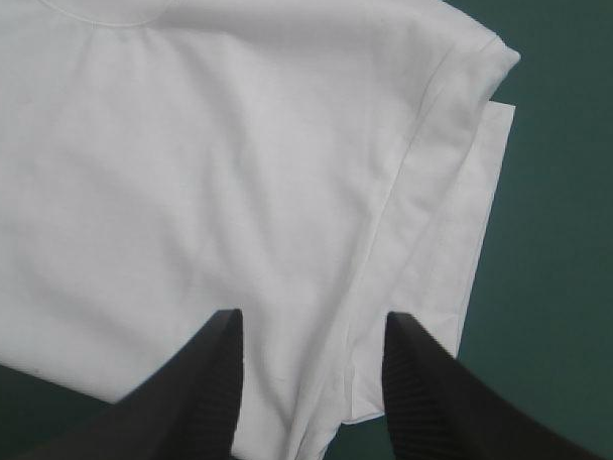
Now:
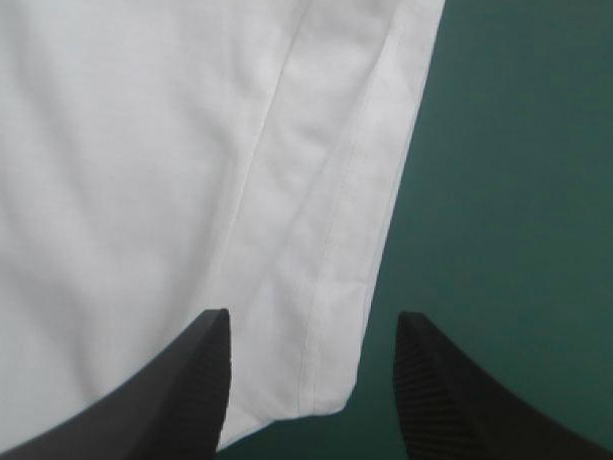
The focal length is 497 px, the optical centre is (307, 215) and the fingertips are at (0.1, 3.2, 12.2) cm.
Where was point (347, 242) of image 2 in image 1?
[444, 283]
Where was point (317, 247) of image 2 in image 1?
[421, 286]
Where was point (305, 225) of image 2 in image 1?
[413, 269]
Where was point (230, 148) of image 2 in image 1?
[366, 211]
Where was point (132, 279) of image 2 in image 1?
[296, 296]
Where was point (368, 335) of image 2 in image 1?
[460, 356]
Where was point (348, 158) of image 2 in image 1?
[444, 224]
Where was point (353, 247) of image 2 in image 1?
[448, 287]
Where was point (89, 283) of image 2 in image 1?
[268, 297]
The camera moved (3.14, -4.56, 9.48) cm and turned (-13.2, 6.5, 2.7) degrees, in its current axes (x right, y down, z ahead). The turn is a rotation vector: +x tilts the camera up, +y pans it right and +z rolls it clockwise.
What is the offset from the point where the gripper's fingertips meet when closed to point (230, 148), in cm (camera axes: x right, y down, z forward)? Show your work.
Same point in image 1: (366, 211)
Lens distortion: small
With the camera's turn undone = (366, 211) rotated by (13.2, -6.5, -2.7) degrees = (307, 93)
Shift in x = 307 - 230 = 77 px
Pixels from centre = 307 - 307 = 0 px
Depth = (focal length * move right - pixels from centre * move ahead) / shift = (497 * 3.14 - 0 * 9.48) / 77 = (1560.58 - 0) / 77 = 1560.58 / 77 = 20.3 cm
Right of the camera = (x - centre x) * depth / focal length = (230 - 307) * 20.3 / 497 = -3.1 cm
Down from the camera = (y - centre y) * depth / focal length = (148 - 215) * 20.3 / 497 = -2.7 cm
From the fingertips = (right, down, depth) - fingertips = (-3.1, -2.7, 20.3) - (0.1, 3.2, 12.2) = (-3.2, -5.9, 8.1) cm
Would closing now pinch that exact spot? no
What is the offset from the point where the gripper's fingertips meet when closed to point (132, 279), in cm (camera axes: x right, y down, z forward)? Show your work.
Same point in image 1: (296, 296)
Lens distortion: small
With the camera's turn undone = (296, 296) rotated by (13.2, -6.5, -2.7) degrees = (241, 183)
Shift in x = 241 - 132 = 109 px
Pixels from centre = 241 - 307 = -66 px
Depth = (focal length * move right - pixels from centre * move ahead) / shift = (497 * 3.14 - (-66) * 9.48) / 109 = (1560.58 - (-625.68)) / 109 = 2186.26 / 109 = 20.1 cm
Right of the camera = (x - centre x) * depth / focal length = (132 - 307) * 20.1 / 497 = -7.1 cm
Down from the camera = (y - centre y) * depth / focal length = (279 - 215) * 20.1 / 497 = 2.6 cm
From the fingertips = (right, down, depth) - fingertips = (-7.1, 2.6, 20.1) - (0.1, 3.2, 12.2) = (-7.2, -0.6, 7.9) cm
Would closing now pinch that exact spot? no
